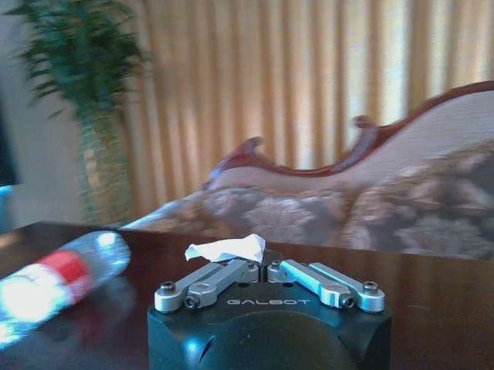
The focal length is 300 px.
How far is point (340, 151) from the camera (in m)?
2.018
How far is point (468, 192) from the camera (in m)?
1.106
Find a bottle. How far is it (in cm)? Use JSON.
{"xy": [49, 285], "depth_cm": 29.4}
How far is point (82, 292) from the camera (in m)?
0.326
